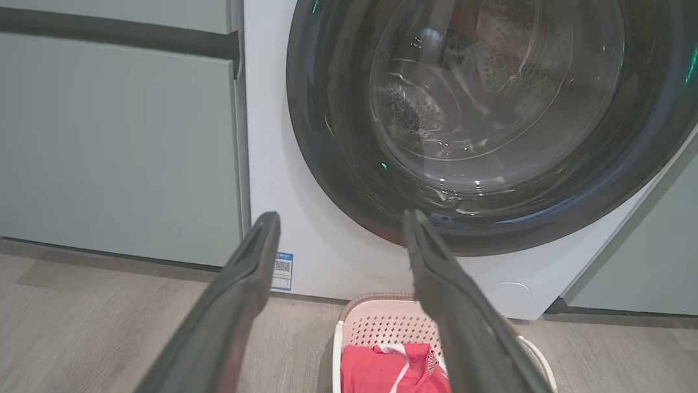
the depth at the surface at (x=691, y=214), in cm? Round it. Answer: 51
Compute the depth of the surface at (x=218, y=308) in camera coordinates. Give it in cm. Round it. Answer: 7
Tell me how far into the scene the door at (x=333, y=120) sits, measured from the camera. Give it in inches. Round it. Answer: 16
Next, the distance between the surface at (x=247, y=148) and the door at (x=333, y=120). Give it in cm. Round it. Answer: 15
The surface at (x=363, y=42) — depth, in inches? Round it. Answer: 14
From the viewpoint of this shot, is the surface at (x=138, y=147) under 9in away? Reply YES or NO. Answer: NO
